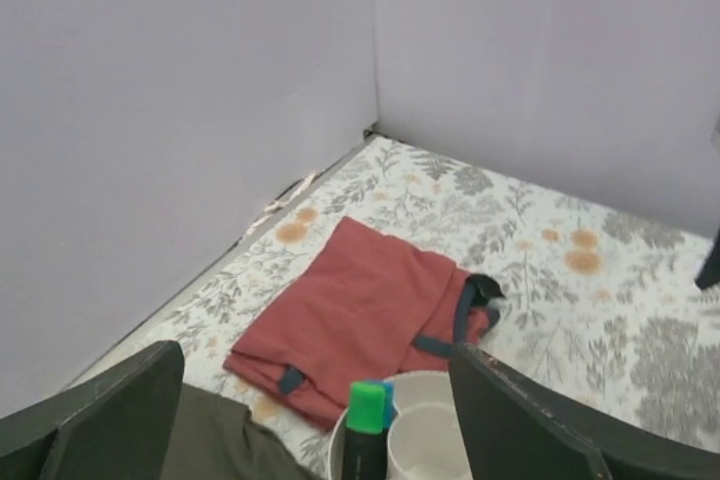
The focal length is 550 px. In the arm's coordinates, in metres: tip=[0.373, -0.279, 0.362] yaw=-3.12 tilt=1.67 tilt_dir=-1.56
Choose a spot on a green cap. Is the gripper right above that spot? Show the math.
Green cap: pixel (366, 394)
Where the gripper would land: below the picture
Offset right in the picture ≈ 0.009 m
Offset up in the picture ≈ 0.133 m
Picture right, in the arm's axes = (cos(yaw), sin(yaw)) = (cos(-3.12), sin(-3.12)) = (-1.000, -0.022)
Picture up, in the arm's axes = (-sin(yaw), cos(yaw)) = (0.022, -1.000)
Move = offset right · picture right + offset up · picture up = 0.009 · (-1.000, -0.022) + 0.133 · (0.022, -1.000) = (-0.006, -0.133) m
Goal = tip + move = (0.373, -0.279) + (-0.006, -0.133) = (0.367, -0.412) m
Length of the move = √((-0.006)² + (-0.133)²) = 0.133 m
Lined up (within 0.02 m)? 0.133 ≥ 0.02, so no
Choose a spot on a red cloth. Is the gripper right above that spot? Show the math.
Red cloth: pixel (345, 324)
Where the gripper would land: below the picture
Offset right in the picture ≈ -0.009 m
Offset up in the picture ≈ 0.278 m
Picture right, in the arm's axes = (cos(yaw), sin(yaw)) = (cos(-3.12), sin(-3.12)) = (-1.000, -0.022)
Picture up, in the arm's axes = (-sin(yaw), cos(yaw)) = (0.022, -1.000)
Move = offset right · picture right + offset up · picture up = -0.009 · (-1.000, -0.022) + 0.278 · (0.022, -1.000) = (0.015, -0.278) m
Goal = tip + move = (0.373, -0.279) + (0.015, -0.278) = (0.388, -0.557) m
Length of the move = √(0.015² + (-0.278)²) = 0.278 m
Lined up (within 0.02 m)? 0.278 ≥ 0.02, so no
